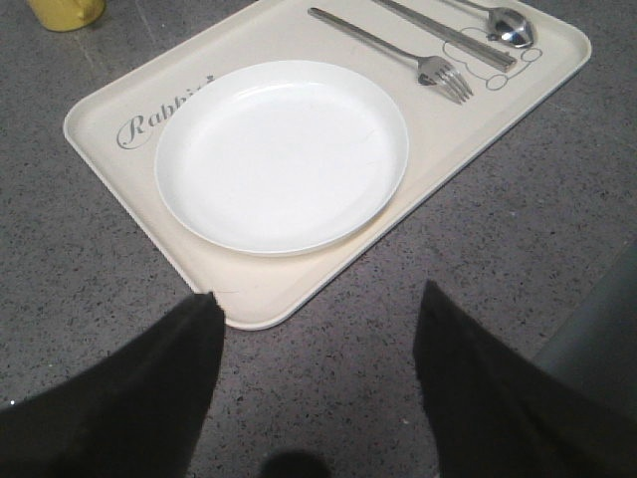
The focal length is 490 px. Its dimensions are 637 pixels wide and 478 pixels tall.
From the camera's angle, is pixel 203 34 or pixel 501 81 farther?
pixel 203 34

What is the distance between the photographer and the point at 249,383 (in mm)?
280

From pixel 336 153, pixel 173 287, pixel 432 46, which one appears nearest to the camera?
pixel 173 287

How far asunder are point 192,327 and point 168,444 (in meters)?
0.022

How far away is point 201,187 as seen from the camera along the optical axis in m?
0.359

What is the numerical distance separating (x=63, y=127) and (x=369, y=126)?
24.3 cm

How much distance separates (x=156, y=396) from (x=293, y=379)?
0.205m

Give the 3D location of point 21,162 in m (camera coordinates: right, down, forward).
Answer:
(-0.238, -0.043, 0.393)

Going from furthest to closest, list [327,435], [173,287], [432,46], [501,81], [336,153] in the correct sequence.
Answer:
[432,46] > [501,81] > [336,153] > [173,287] > [327,435]

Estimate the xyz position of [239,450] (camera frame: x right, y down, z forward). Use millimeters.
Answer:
(-42, 124, 261)

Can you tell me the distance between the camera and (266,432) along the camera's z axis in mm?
265

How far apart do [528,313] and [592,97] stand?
0.654 feet

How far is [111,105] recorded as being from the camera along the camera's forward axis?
0.420 metres

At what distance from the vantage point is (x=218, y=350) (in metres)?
0.118

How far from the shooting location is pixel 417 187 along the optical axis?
346 mm

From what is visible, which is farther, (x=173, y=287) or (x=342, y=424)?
(x=173, y=287)

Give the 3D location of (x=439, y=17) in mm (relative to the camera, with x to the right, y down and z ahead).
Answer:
(112, -185, 456)

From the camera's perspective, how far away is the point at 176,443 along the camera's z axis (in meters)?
0.093

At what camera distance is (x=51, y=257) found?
33.9 cm

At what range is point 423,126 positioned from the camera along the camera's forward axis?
1.249 feet

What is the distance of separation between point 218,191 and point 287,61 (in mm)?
134

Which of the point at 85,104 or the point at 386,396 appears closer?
the point at 386,396
